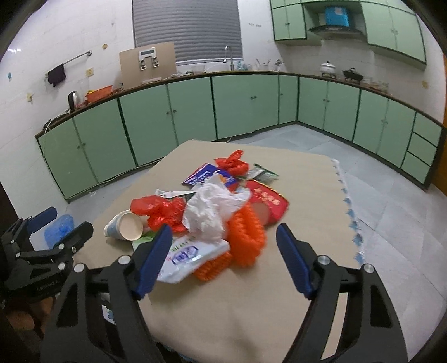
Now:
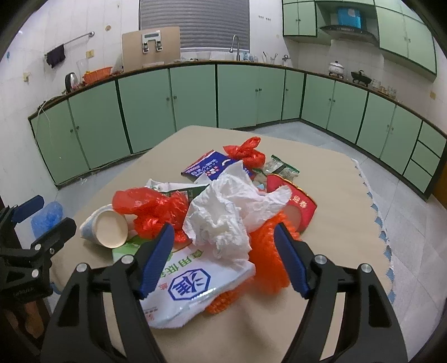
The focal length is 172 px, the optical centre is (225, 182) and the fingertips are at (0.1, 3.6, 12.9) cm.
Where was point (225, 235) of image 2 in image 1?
[205, 222]
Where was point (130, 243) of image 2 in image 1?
[144, 237]
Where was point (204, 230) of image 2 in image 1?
[194, 220]
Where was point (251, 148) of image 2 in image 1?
[236, 159]
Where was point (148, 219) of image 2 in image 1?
[157, 217]
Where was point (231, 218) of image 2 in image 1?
[209, 211]
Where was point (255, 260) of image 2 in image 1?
[229, 240]
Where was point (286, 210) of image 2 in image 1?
[255, 205]
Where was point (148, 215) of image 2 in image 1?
[157, 215]
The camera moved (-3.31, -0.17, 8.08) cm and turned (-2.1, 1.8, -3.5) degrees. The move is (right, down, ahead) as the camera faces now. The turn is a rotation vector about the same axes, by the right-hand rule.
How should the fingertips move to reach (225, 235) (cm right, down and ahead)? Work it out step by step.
In image 1: (205, 222)
Lens distortion: small
With the camera's turn undone = (205, 222) rotated by (2.1, -1.8, 3.5) degrees = (197, 214)
Disparity in x = 197 − 225 = -28 px
Pixels from centre = 197 − 225 = -28 px
Depth = (focal length × move right − pixels from centre × move ahead) / disparity = (172 × (-3.31) − (-28) × 8.08) / (-28) = (-569.32 − (-226.24)) / (-28) = -343.08 / (-28) = 12.3 cm
Right of the camera = (x − centre x) × depth / focal length = (225 − 225) × 12.3 / 172 = 0.0 cm
Down from the camera = (y − centre y) × depth / focal length = (235 − 182) × 12.3 / 172 = 3.8 cm
Offset = (right, down, depth) − fingertips = (0.0, 3.8, 12.3) − (0.1, 3.6, 12.9) = (-0.1, 0.2, -0.6) cm
Between the fingers? yes
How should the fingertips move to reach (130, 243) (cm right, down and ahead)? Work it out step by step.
In image 1: (144, 237)
Lens distortion: too large to triangulate
Depth ≈ 18.9 cm
Right of the camera ≈ -12.4 cm
Down from the camera ≈ 8.0 cm
Offset = (right, down, depth) − fingertips = (-12.4, 8.0, 18.9) − (0.1, 3.6, 12.9) = (-12.5, 4.4, 6.0) cm
Between the fingers? no
